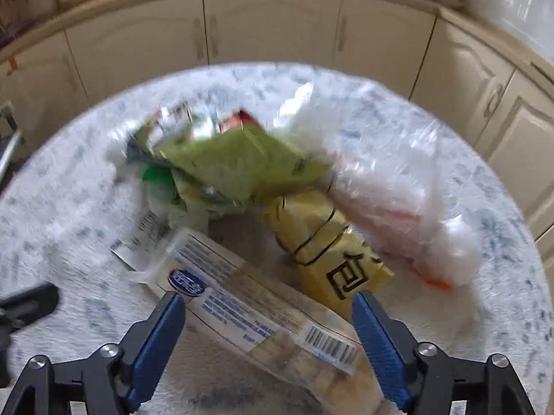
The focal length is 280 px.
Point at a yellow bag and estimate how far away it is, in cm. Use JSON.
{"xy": [332, 250], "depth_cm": 12.8}
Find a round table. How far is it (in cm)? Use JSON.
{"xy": [496, 242], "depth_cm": 17.6}
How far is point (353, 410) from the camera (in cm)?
10.4
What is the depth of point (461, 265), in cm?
13.7
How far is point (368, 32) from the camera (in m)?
0.74
